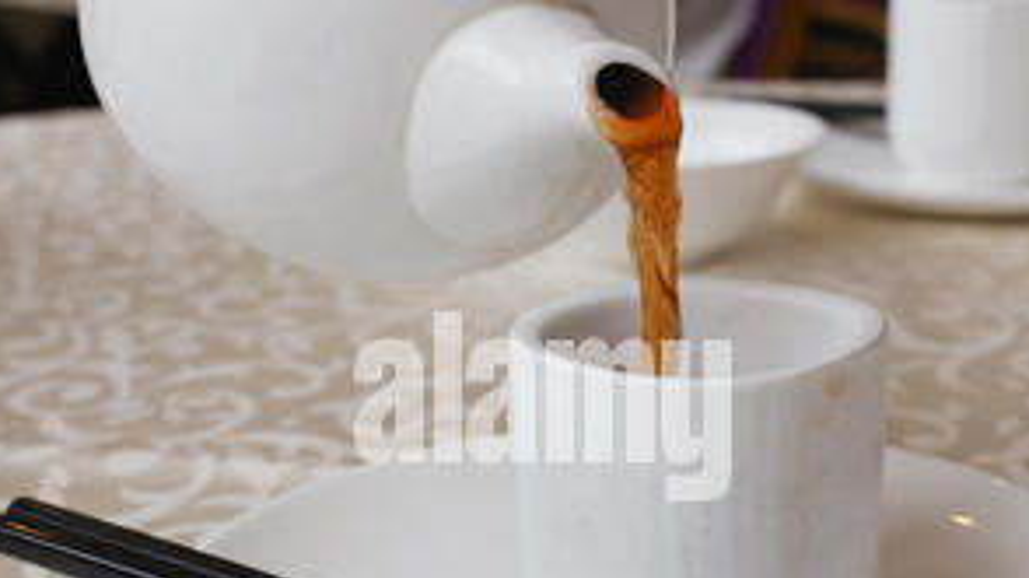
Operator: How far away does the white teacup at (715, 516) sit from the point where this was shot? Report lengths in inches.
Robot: 15.8
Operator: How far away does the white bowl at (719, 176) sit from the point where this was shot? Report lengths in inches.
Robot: 26.8
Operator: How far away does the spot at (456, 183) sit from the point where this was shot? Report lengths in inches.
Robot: 16.4
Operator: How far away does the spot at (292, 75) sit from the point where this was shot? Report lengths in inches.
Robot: 16.2
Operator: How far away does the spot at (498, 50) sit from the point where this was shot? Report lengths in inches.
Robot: 15.9
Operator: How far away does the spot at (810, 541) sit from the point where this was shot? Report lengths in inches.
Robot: 16.1
